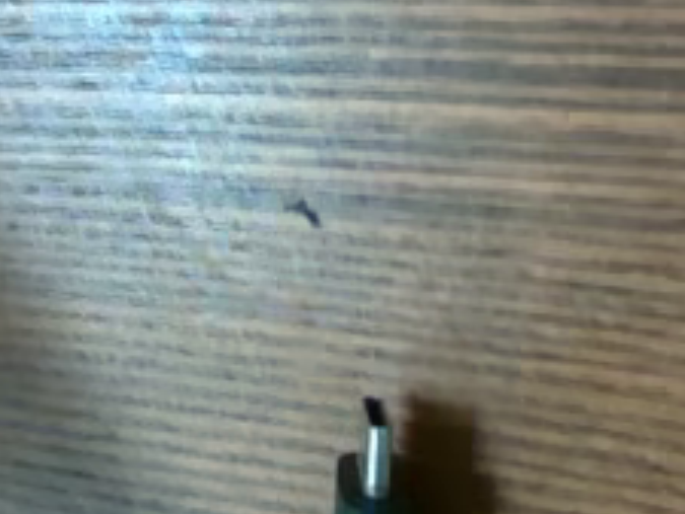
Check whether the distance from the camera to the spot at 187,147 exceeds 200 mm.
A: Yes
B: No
B

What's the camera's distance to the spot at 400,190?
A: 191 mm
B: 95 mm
B

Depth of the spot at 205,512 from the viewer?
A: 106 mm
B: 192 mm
A

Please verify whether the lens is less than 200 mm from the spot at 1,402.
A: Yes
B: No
A

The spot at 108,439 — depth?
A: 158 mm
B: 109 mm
B

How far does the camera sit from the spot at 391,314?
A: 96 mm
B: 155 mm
A

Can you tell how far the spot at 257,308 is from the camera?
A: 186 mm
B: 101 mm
B

